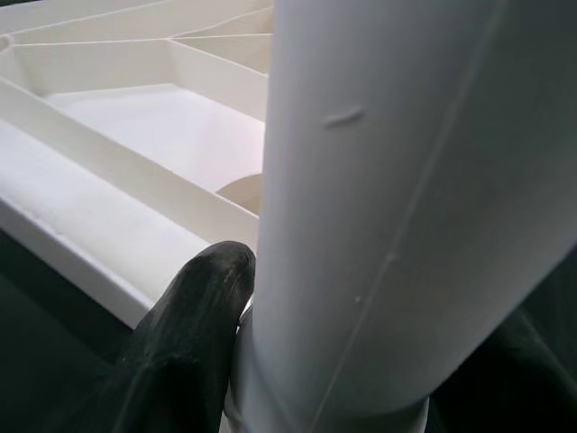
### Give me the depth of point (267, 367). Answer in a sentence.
From the viewpoint of this photo, point (267, 367) is 6.0 cm away.

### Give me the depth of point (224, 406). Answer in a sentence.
From the viewpoint of this photo, point (224, 406) is 7.0 cm away.

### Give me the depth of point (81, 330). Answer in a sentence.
From the viewpoint of this photo, point (81, 330) is 14.7 cm away.

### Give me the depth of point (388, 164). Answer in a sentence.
From the viewpoint of this photo, point (388, 164) is 4.4 cm away.

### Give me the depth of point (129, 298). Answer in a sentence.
From the viewpoint of this photo, point (129, 298) is 13.8 cm away.

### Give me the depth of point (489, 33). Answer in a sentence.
From the viewpoint of this photo, point (489, 33) is 3.6 cm away.

